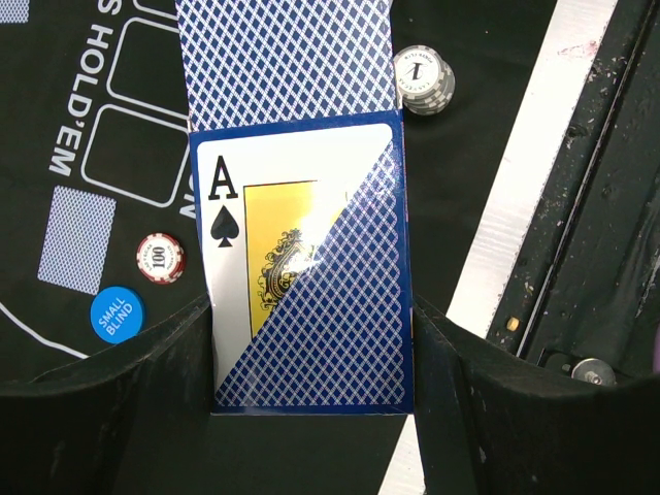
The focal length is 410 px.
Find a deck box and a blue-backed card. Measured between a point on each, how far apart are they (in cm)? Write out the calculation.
Deck box: at (309, 278), depth ≈ 12.0 cm
Blue-backed card: at (284, 62), depth ≈ 11.9 cm
Gap across the image ≈ 6.5 cm
Depth gap = 12.0 - 11.9 = 0.1 cm
Total distance = √(gap across the image² + depth gap²) = √(6.5² + 0.1²) = 6.5 cm
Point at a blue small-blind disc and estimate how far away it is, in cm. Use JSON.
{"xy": [117, 312], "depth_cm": 35.2}
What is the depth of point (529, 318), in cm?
31.5
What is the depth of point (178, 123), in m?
0.347
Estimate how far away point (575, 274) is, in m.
0.307
